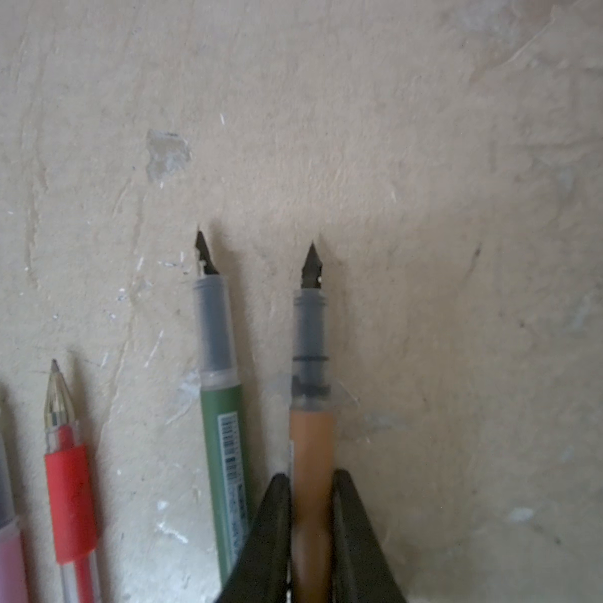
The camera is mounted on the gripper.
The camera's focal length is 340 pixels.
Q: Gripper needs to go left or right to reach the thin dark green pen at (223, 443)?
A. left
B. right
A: A
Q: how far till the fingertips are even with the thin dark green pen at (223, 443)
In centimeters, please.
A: 0.5 centimeters
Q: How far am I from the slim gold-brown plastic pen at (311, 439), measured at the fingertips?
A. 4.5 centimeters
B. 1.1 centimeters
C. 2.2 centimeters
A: C
